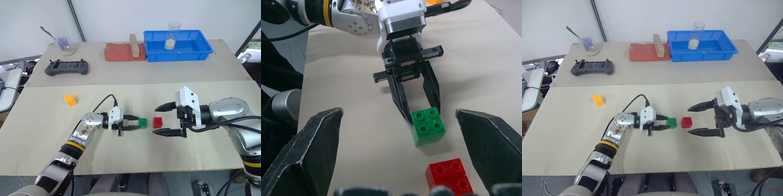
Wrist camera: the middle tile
Q1. What is the depth value of the point at (499, 129)? A rough figure will do.
A1. 7 cm

Q2. Let me know the depth of the point at (397, 131). A rough figure will do.
A2. 22 cm

Q3. Find the difference in distance from the camera, the point at (395, 88) versus the red cube at (449, 176). A rough figure will do.
A3. 5 cm

Q4. From where this photo was taken, how far away is the point at (421, 15)? A rough figure will do.
A4. 17 cm

Q5. Next: depth of the point at (370, 119) minus depth of the point at (401, 5). A rough figure will do.
A5. 6 cm

Q6. How far is the point at (481, 120) from where the picture was taken? A rough figure will do.
A6. 8 cm

Q7. Let me check the distance from the red cube at (449, 176) to the point at (401, 5). A rough figure will do.
A7. 17 cm

Q8. Compute the norm of the vector from the point at (499, 129) to the point at (481, 120). A rough figure will do.
A8. 1 cm

